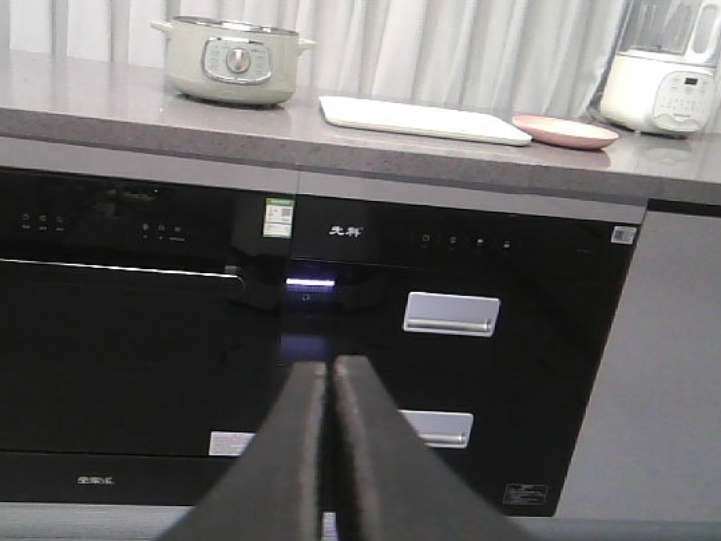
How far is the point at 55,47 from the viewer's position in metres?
1.469

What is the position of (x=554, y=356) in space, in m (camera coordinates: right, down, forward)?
(0.346, 0.154, 1.221)

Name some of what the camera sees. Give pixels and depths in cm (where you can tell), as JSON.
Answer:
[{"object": "white blender", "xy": [673, 52], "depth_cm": 153.4}, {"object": "pale green pot", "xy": [234, 60], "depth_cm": 109.2}, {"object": "tray", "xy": [423, 119]}]

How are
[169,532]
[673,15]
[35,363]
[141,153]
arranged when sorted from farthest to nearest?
1. [673,15]
2. [35,363]
3. [141,153]
4. [169,532]

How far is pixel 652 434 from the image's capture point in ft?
4.349

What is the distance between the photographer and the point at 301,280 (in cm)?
108.6

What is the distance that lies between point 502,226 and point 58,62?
98.3 cm

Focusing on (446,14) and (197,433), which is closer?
(197,433)

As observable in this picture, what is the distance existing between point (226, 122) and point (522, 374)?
2.244 ft

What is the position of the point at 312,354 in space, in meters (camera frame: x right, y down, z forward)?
(-0.083, 0.144, 1.146)

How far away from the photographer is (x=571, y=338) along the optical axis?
3.969 ft

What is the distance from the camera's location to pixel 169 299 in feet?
3.470

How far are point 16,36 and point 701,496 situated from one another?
176.1 centimetres

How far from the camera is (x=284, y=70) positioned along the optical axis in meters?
1.161

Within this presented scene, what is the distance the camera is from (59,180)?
96.1cm

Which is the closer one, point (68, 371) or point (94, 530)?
point (68, 371)

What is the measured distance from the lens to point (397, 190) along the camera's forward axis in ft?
3.435

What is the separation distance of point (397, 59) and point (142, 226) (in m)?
0.828
